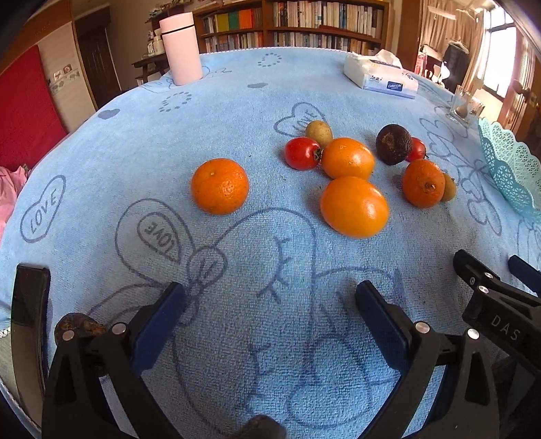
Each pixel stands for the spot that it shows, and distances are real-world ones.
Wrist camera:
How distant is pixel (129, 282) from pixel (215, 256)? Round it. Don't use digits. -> six centimetres
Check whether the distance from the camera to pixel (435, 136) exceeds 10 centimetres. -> yes
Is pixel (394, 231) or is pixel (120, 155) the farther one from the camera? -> pixel (120, 155)
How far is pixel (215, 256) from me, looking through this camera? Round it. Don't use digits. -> twelve centimetres
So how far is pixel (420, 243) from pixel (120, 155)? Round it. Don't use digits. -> twenty-nine centimetres
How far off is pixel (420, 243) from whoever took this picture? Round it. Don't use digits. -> twelve centimetres
